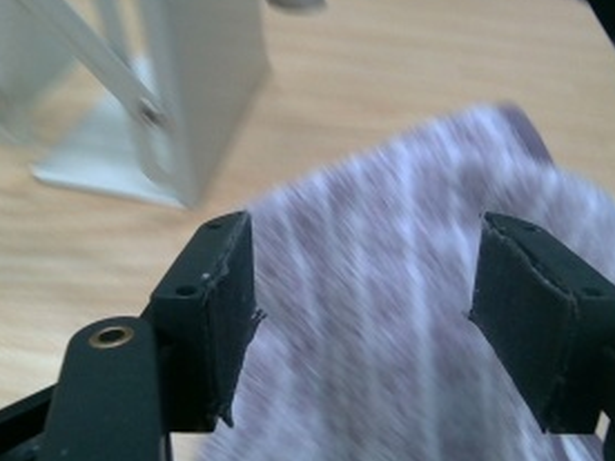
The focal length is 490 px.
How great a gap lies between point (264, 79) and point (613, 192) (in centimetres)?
20.9

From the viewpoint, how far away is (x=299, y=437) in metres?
0.151

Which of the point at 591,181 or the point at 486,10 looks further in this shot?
the point at 486,10

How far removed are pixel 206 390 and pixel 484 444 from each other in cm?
10.6

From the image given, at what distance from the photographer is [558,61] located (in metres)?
0.339

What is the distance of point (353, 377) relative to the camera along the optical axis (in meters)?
0.152

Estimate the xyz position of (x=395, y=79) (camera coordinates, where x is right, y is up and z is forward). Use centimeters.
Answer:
(5.7, 9.8, 31.1)

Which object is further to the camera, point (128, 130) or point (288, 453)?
point (128, 130)

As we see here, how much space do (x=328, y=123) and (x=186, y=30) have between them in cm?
9.9

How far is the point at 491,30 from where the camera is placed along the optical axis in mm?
369

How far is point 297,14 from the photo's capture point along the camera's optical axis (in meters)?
0.373

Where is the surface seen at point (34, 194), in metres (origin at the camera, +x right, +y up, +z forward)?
(-0.125, 0.016, 0.226)

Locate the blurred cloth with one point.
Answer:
(379,234)

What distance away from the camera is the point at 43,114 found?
270 millimetres

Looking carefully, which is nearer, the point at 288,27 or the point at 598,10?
the point at 288,27

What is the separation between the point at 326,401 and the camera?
153 millimetres

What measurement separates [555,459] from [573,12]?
0.395 m

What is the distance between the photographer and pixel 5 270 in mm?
195
